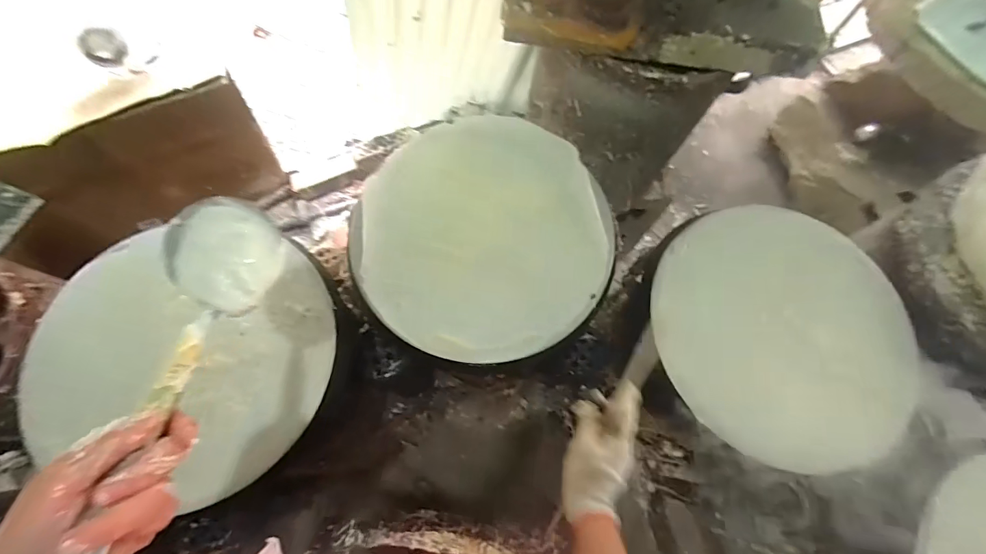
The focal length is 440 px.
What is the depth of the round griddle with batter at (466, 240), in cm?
65.8
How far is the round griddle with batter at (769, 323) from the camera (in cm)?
63.6
